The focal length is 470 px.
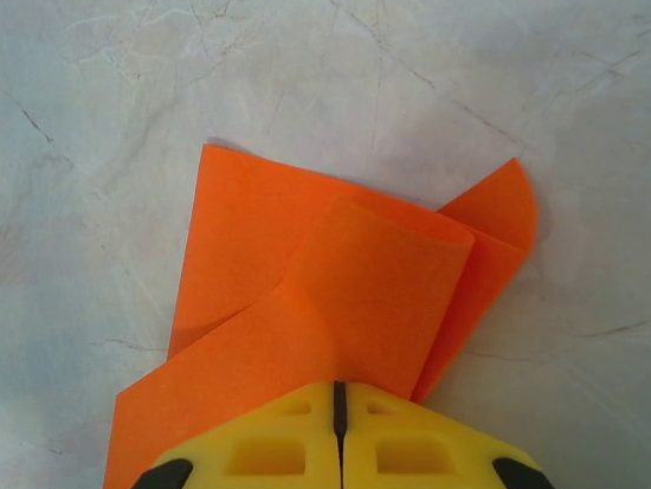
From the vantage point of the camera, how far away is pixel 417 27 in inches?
3.00

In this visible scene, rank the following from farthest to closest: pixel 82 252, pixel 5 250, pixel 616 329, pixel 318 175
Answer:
1. pixel 5 250
2. pixel 82 252
3. pixel 318 175
4. pixel 616 329

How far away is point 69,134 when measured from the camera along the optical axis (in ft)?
0.443

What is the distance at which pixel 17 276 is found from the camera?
16.5 centimetres

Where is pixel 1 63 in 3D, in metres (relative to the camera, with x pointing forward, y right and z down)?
(0.150, -0.105, -0.059)

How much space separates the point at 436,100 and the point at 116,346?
11.4 centimetres

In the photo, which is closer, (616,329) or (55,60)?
(616,329)

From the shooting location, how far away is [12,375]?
0.178 metres

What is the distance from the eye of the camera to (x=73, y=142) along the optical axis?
0.135 metres

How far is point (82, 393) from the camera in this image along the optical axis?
152 millimetres

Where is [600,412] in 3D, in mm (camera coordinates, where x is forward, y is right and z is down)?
(70, 42, 26)

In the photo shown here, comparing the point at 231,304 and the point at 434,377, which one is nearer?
the point at 434,377

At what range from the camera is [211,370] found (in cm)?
11.1

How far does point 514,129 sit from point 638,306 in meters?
0.031

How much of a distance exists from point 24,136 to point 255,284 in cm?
10.5

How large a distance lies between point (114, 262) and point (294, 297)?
0.067 metres

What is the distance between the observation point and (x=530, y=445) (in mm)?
77

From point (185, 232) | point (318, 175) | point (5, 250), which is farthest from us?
point (5, 250)

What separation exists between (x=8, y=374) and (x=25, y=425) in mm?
20

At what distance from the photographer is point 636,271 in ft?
0.213

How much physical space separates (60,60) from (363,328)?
0.117 m

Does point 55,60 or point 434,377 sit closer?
point 434,377

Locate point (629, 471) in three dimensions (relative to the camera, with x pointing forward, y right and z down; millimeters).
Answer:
(69, 46, 34)
